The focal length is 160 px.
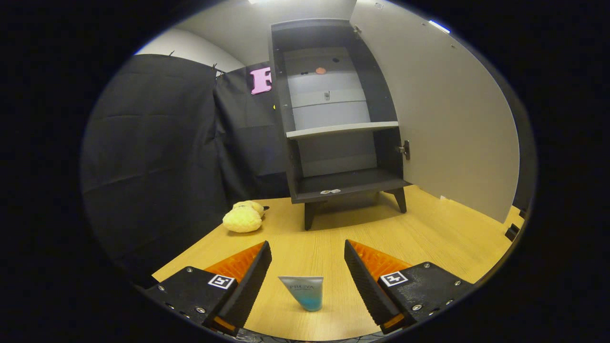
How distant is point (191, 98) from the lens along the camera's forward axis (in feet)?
2.283

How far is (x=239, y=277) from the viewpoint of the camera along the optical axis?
0.078m

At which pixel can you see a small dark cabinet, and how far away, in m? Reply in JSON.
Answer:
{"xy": [334, 119], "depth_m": 0.607}

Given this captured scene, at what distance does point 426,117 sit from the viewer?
0.746 ft

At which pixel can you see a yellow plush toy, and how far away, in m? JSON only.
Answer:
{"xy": [244, 218], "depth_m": 0.432}

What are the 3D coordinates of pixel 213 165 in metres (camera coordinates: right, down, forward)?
(-0.604, -0.092, 0.857)

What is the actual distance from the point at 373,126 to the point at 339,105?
12.32 inches

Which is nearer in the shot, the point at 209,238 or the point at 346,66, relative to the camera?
the point at 209,238

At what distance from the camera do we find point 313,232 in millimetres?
397

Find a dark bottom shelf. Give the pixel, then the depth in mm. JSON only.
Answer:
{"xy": [348, 183], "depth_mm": 452}

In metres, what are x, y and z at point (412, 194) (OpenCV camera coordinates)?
(0.404, 0.075, 0.504)

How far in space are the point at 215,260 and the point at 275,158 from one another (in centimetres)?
72.1

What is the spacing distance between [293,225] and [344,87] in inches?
26.35

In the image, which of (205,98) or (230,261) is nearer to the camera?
(230,261)

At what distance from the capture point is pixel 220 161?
2.943 ft

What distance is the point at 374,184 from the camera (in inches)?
15.65

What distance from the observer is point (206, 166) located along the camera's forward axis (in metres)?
0.807

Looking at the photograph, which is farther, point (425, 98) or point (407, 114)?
point (407, 114)

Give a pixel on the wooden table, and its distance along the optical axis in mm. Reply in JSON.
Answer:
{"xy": [428, 234], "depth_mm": 258}

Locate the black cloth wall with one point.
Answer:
[157,156]

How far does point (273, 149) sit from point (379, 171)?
623mm

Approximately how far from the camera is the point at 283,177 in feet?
2.988
